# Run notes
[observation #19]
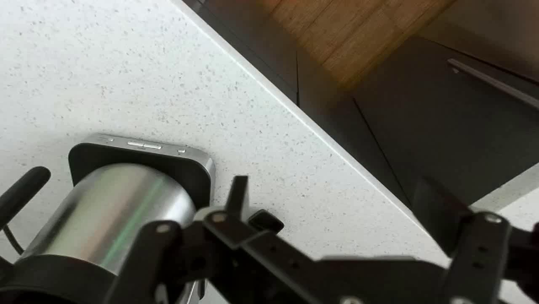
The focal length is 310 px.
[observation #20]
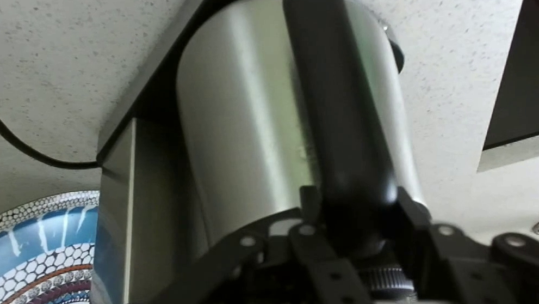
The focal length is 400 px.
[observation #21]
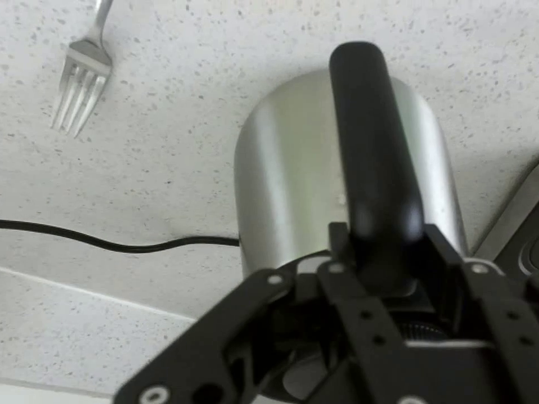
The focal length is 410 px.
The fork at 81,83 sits 0.279 metres from the camera.
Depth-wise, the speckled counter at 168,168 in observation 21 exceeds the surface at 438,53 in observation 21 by 0.080 metres.
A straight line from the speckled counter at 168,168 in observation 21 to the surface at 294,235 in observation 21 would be 0.190 metres long.
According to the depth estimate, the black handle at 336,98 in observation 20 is 0.156 metres from the camera.
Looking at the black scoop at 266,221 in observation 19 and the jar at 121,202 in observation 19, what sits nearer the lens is the jar.
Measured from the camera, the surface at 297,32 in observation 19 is 1.176 metres away.
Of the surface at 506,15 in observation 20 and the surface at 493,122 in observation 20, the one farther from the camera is the surface at 493,122 in observation 20.
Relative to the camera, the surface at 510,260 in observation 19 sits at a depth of 0.113 metres.
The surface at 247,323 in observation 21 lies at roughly 0.101 metres from the camera.
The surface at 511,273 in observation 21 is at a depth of 0.389 metres.
